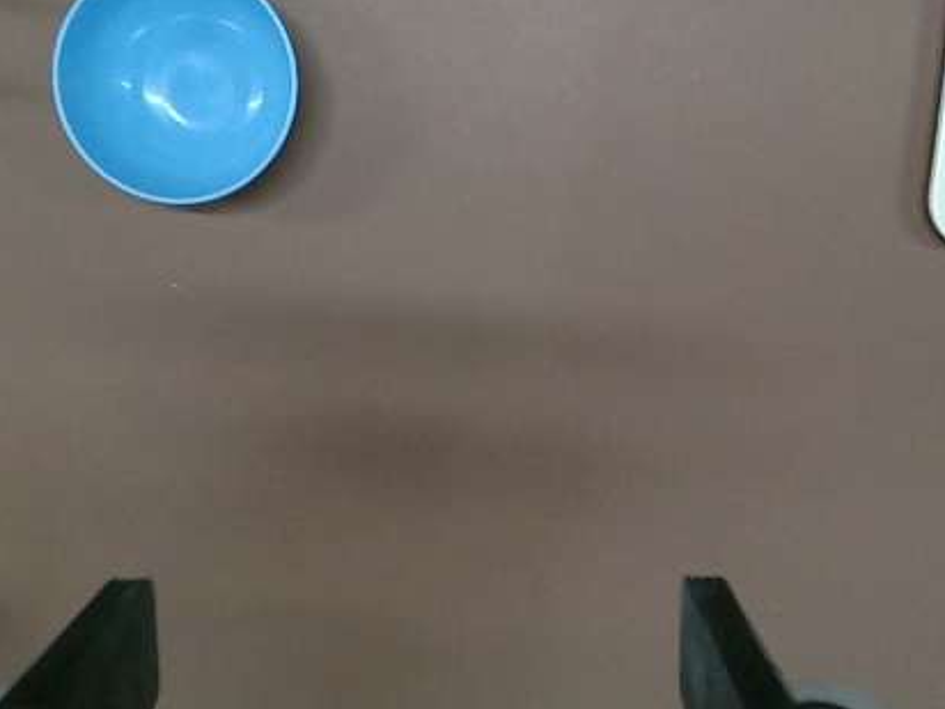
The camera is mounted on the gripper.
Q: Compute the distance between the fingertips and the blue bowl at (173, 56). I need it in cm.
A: 43.0 cm
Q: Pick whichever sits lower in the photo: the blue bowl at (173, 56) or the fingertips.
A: the fingertips
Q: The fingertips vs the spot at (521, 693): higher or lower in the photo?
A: higher
